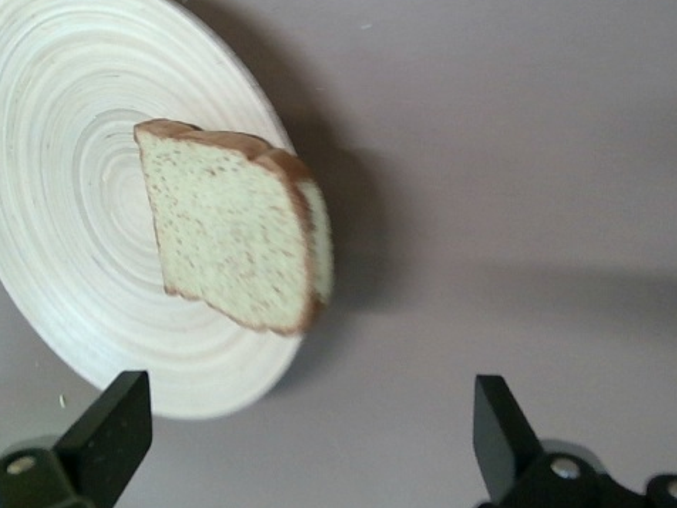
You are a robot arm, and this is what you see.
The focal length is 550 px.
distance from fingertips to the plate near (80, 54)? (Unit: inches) 11.3 inches
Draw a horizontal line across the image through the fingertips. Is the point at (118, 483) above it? no
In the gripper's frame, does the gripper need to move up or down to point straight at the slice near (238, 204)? up
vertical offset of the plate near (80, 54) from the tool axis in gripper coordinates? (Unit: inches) 4.8 inches up
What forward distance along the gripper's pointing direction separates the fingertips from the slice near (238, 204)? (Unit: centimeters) 13.2 centimeters
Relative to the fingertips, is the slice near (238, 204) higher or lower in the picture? higher
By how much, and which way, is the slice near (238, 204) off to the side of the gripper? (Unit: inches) 1.9 inches left
